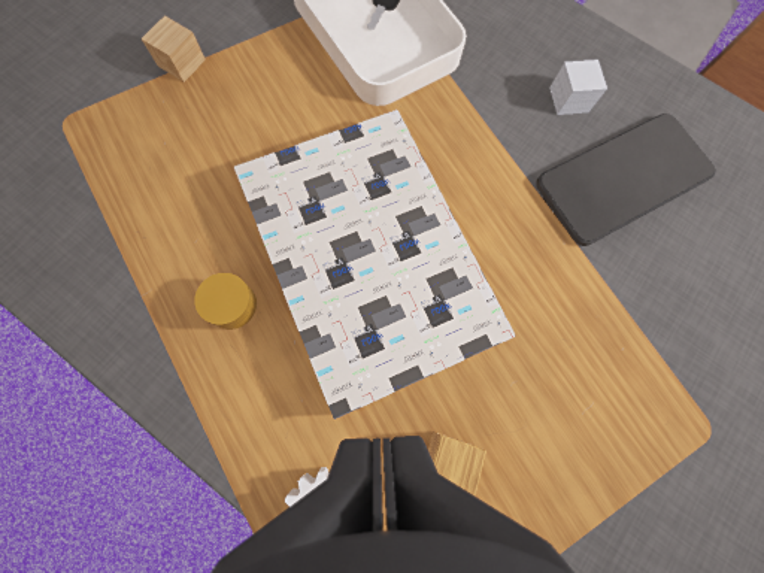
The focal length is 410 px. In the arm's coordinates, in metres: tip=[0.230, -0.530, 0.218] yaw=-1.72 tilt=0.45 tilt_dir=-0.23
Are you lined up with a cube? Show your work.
Cube: at (457, 461)
Going straight down, the gripper lands at: (370, 425)
Error right in the picture ~ 0.053 m
Error up in the picture ~ -0.021 m
Picture right, in the arm's axes = (cos(yaw), sin(yaw)) = (cos(-1.72), sin(-1.72)) = (-0.149, -0.989)
Picture up, in the arm's axes = (-sin(yaw), cos(yaw)) = (0.989, -0.149)
Move = error right * picture right + error up * picture up = 0.053 * (-0.149, -0.989) + (-0.021) * (0.989, -0.149) = (-0.029, -0.049) m
New position = tip + move = (0.230, -0.530) + (-0.029, -0.049) = (0.201, -0.579) m
Length of the move = sqrt((-0.029)**2 + (-0.049)**2) = 0.057 m
Lined up (within 0.02 m)? 0.057 >= 0.02, so no
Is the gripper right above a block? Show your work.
Block: at (173, 48)
Going straight down, the gripper lands at: (370, 425)
Error right in the picture ~ -0.145 m
Error up in the picture ~ 0.292 m
Picture right, in the arm's axes = (cos(yaw), sin(yaw)) = (cos(-1.72), sin(-1.72)) = (-0.149, -0.989)
Picture up, in the arm's axes = (-sin(yaw), cos(yaw)) = (0.989, -0.149)
Move = error right * picture right + error up * picture up = -0.145 * (-0.149, -0.989) + 0.292 * (0.989, -0.149) = (0.310, 0.100) m
New position = tip + move = (0.230, -0.530) + (0.310, 0.100) = (0.540, -0.430) m
Length of the move = sqrt(0.310**2 + 0.100**2) = 0.326 m
Lined up (within 0.02 m)? 0.326 >= 0.02, so no
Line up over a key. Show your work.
Key: at (381, 11)
Going straight down, the gripper lands at: (370, 425)
Error right in the picture ~ 0.022 m
Error up in the picture ~ 0.356 m
Picture right, in the arm's axes = (cos(yaw), sin(yaw)) = (cos(-1.72), sin(-1.72)) = (-0.149, -0.989)
Picture up, in the arm's axes = (-sin(yaw), cos(yaw)) = (0.989, -0.149)
Move = error right * picture right + error up * picture up = 0.022 * (-0.149, -0.989) + 0.356 * (0.989, -0.149) = (0.349, -0.075) m
New position = tip + move = (0.230, -0.530) + (0.349, -0.075) = (0.579, -0.605) m
Length of the move = sqrt(0.349**2 + (-0.075)**2) = 0.357 m
Lined up before moving (within 0.02 m)? 0.357 >= 0.02, so no
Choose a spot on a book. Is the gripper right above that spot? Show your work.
Book: at (370, 261)
Going straight down, the gripper lands at: (370, 425)
Error right in the picture ~ 0.004 m
Error up in the picture ~ 0.111 m
Picture right, in the arm's axes = (cos(yaw), sin(yaw)) = (cos(-1.72), sin(-1.72)) = (-0.149, -0.989)
Picture up, in the arm's axes = (-sin(yaw), cos(yaw)) = (0.989, -0.149)
Move = error right * picture right + error up * picture up = 0.004 * (-0.149, -0.989) + 0.111 * (0.989, -0.149) = (0.109, -0.020) m
New position = tip + move = (0.230, -0.530) + (0.109, -0.020) = (0.339, -0.550) m
Length of the move = sqrt(0.109**2 + (-0.020)**2) = 0.111 m
Lined up (within 0.02 m)? 0.111 >= 0.02, so no
